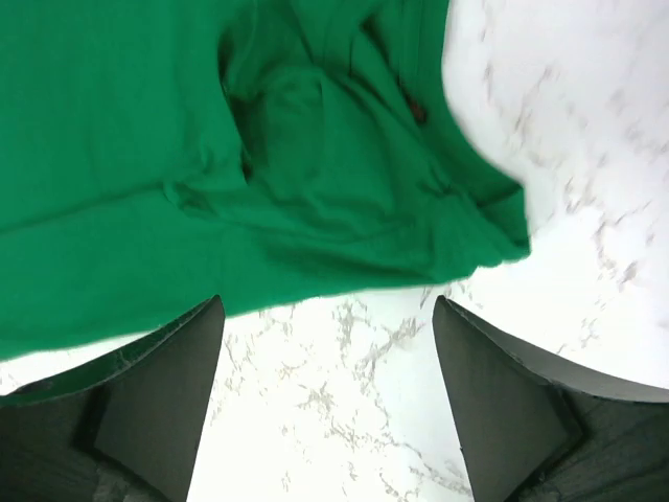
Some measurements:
How far to the left or right of where the gripper is pointing is the green cloth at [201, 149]?
Left by 8.4 centimetres
Along the gripper's pointing direction, how far is the fingertip plane from the green cloth?
14.7 centimetres
